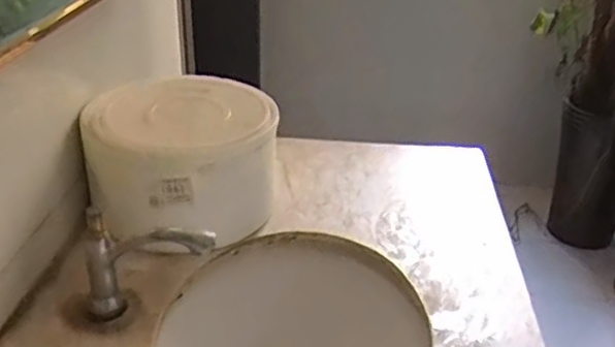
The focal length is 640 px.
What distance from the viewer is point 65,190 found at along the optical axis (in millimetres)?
842

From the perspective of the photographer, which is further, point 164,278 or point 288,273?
point 288,273

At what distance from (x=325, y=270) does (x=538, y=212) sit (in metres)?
1.678

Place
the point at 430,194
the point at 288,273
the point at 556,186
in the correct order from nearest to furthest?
the point at 288,273, the point at 430,194, the point at 556,186

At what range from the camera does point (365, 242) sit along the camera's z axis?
2.878 ft

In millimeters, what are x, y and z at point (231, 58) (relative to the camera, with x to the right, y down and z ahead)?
(-296, -449, 2515)

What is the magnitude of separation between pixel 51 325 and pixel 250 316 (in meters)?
0.272

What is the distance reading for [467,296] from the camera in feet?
2.591

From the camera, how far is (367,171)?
1053mm

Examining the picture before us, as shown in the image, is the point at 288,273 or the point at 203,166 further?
the point at 288,273

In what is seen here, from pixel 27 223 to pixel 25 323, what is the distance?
13.0 centimetres

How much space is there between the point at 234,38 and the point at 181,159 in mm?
1776

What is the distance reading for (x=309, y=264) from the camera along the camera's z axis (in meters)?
0.888

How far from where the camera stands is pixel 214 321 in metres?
0.886

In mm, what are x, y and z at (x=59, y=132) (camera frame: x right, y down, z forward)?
(-342, -56, 889)

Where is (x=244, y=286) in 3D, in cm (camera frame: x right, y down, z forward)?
(-8.8, 15.6, 89.2)

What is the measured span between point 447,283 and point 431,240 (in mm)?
92

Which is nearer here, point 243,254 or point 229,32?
point 243,254

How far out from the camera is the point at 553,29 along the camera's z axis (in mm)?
2063

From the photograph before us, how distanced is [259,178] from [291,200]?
130mm

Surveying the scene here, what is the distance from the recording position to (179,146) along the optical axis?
775 millimetres

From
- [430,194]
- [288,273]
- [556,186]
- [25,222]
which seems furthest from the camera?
[556,186]

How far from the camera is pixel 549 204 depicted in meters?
2.304
